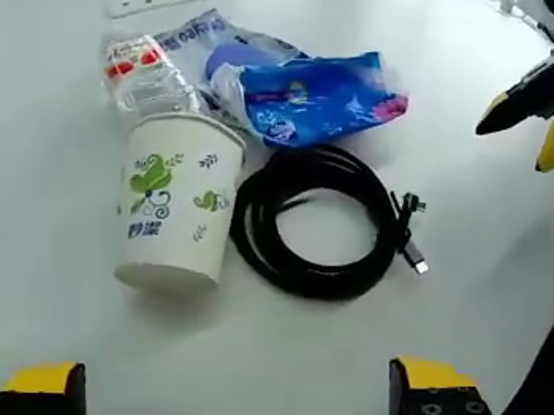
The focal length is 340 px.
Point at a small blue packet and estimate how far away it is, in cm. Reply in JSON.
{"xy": [311, 102], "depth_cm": 23.2}
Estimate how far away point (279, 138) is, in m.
0.211
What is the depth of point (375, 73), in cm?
24.3
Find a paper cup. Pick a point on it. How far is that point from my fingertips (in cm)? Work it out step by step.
Where the fingertips would meet: at (231, 347), depth ≈ 12.4 cm
Paper cup: at (184, 157), depth ≈ 15.9 cm
Ahead = object depth - fingertip depth = 15.9 - 12.4 = 3.5 cm
Right of the fingertips ≈ -2.4 cm
Down from the fingertips ≈ -8.0 cm
Straight-line distance = √(ahead² + right² + down²) = √(3.5² + (-2.4)² + (-8.0)²) = 9.1 cm
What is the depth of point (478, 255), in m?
0.212
